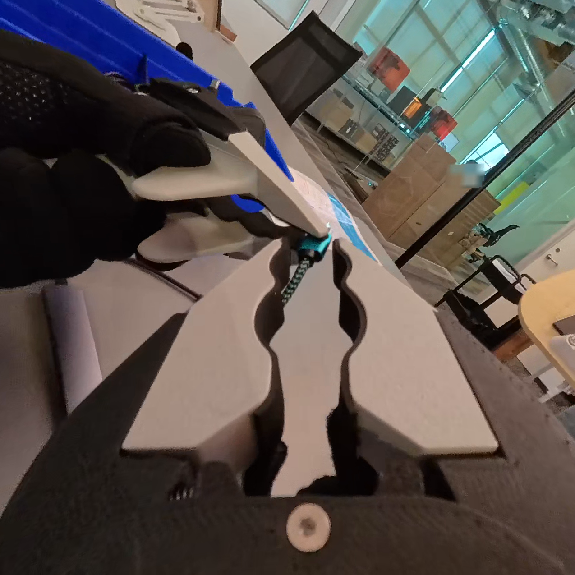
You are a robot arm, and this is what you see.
Which is at a greater distance from the camera, the blue bin near x=67, y=16 or the point at x=517, y=424?
Farther: the blue bin near x=67, y=16
What's the range from the camera to the point at x=529, y=361?
Its depth is about 3.52 metres.
Does the point at x=136, y=81 appear deeper in the image than the point at x=304, y=348? Write 1 for yes and 0 for no.
1
Looking at this photo, what's the depth of the point at x=327, y=8?
4.55 metres.
Which of the point at x=282, y=28 and the point at x=382, y=226 is at the greater distance from the camera?
My answer is the point at x=282, y=28.
